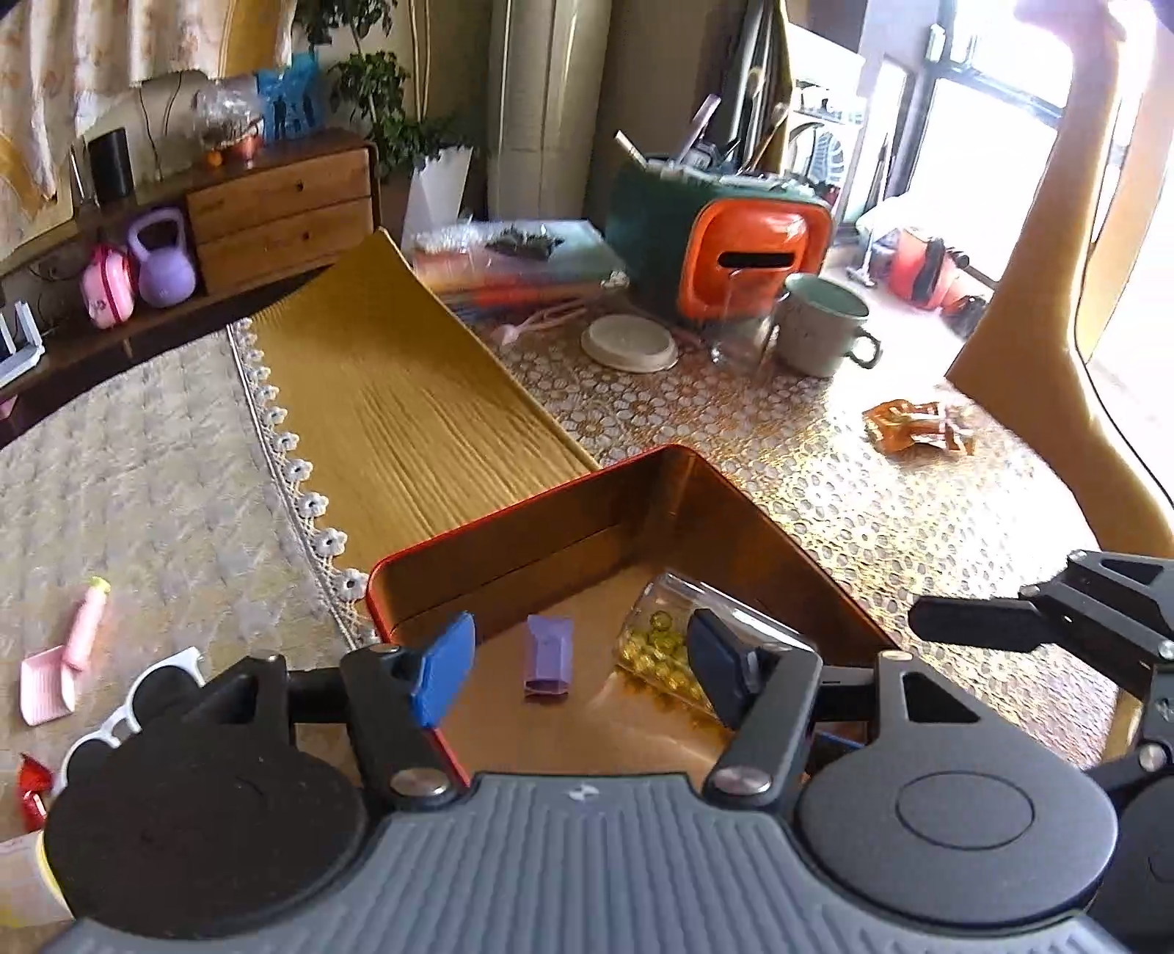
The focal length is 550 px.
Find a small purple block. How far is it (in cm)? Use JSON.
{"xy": [548, 667], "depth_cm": 23.5}
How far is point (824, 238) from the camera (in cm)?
47.4
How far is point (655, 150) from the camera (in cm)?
137.0
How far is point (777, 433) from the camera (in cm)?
41.3
